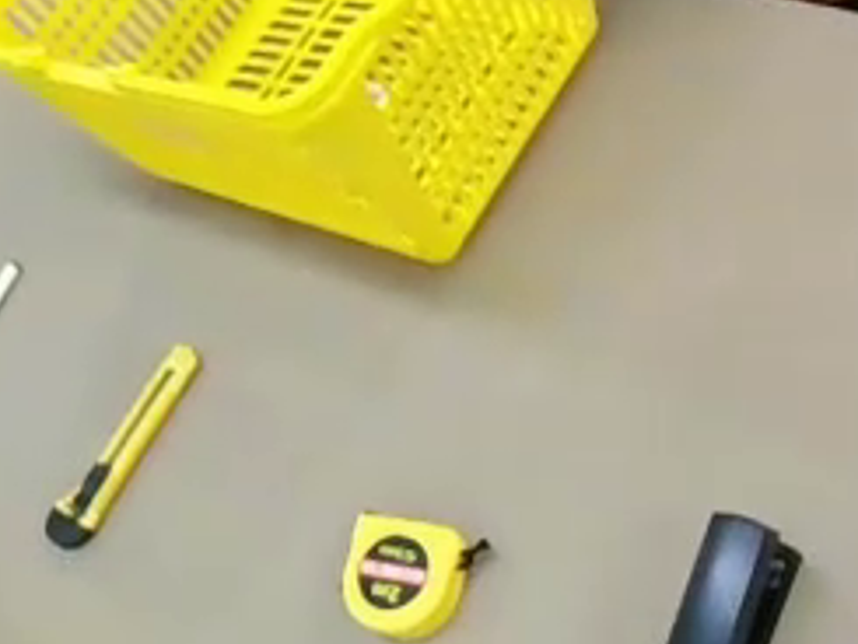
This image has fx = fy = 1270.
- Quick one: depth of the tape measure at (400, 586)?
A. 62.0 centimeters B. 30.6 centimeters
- A.
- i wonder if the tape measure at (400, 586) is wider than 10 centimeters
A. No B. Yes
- A.
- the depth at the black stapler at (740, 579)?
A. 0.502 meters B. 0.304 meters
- A.
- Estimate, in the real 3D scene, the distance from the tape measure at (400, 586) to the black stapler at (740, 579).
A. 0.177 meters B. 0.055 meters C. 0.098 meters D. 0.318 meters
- A.
